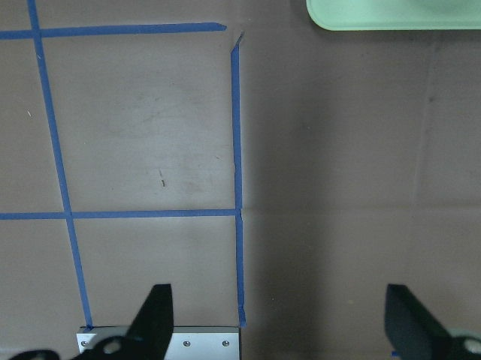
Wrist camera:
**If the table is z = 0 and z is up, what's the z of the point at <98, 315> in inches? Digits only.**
0.0

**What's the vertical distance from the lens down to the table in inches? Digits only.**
18.0

